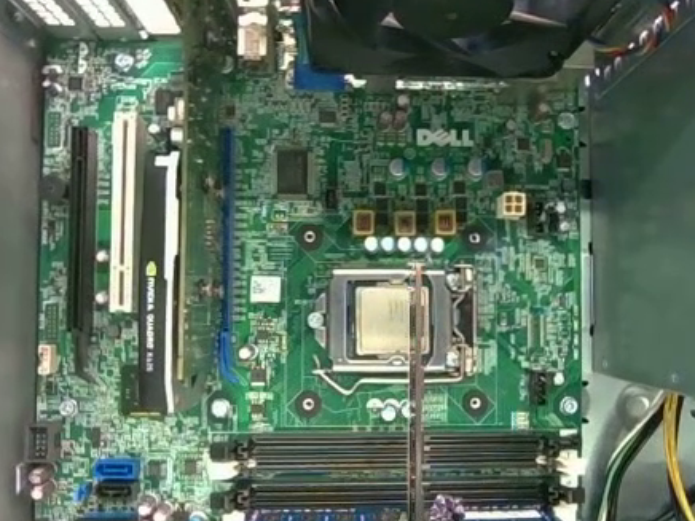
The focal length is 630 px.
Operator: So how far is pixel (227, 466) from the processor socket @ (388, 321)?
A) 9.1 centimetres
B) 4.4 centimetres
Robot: A
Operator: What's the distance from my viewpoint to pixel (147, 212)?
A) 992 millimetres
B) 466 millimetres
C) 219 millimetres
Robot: C
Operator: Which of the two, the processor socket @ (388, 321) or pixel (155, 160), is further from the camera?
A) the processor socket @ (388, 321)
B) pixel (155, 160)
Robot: A
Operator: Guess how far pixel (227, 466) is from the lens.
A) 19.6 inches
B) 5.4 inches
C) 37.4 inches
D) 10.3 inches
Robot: D
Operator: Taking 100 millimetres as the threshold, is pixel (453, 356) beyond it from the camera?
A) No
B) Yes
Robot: B
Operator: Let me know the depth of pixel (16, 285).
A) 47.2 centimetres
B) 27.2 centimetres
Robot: B
